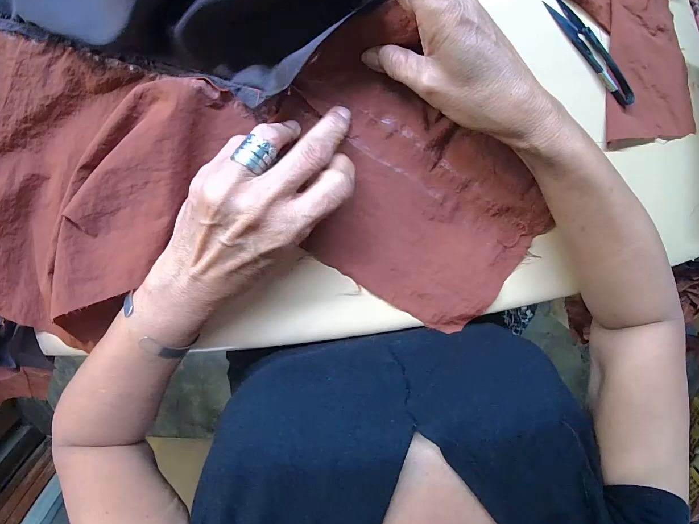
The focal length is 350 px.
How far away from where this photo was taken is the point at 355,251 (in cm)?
21.9

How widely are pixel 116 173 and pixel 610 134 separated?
337 mm

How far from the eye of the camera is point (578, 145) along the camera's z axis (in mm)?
145

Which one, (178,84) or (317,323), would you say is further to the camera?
(317,323)

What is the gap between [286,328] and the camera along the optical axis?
0.790 feet

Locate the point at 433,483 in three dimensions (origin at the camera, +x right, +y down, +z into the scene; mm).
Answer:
(47, 118, 155)

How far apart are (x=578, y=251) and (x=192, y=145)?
247mm

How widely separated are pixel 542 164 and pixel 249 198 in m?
0.151

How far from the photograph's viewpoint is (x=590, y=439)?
0.539 ft

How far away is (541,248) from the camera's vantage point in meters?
0.225

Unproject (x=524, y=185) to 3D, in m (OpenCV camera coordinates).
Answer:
(0.116, -0.050, 0.204)

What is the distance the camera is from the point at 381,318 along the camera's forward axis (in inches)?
9.30

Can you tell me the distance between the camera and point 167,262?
6.92 inches

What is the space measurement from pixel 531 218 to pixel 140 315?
254mm

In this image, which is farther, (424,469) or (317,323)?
(317,323)

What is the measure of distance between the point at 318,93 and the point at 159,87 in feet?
0.315

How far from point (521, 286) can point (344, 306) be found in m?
0.130

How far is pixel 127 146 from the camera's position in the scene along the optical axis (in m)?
0.160

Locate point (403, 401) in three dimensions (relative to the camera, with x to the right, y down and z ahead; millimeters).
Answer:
(31, 78, 183)

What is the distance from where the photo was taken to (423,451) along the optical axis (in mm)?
172

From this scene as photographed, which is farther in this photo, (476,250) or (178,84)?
(476,250)
